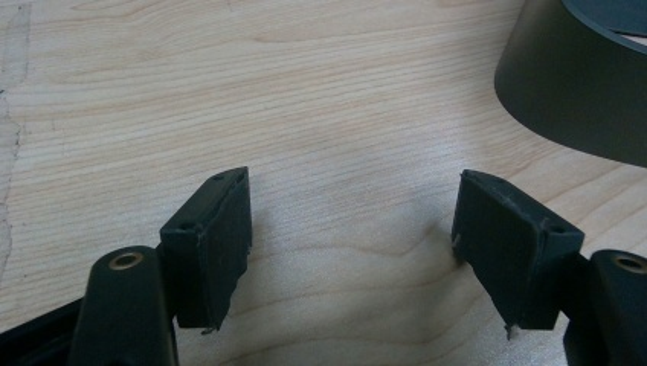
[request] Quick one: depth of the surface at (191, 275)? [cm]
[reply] 7.2 centimetres, roughly.
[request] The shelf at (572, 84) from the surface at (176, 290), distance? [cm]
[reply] Estimated: 16.9 centimetres.
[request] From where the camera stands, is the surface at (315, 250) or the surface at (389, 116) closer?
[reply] The surface at (315, 250).
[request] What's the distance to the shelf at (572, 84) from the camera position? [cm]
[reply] Roughly 14.2 centimetres.
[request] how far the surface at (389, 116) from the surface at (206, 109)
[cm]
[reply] Roughly 9.3 centimetres.
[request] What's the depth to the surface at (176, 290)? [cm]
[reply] Maybe 7.3 centimetres.
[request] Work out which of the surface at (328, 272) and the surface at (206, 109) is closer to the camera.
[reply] That would be the surface at (328, 272).
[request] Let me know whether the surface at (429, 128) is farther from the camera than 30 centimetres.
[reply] nope
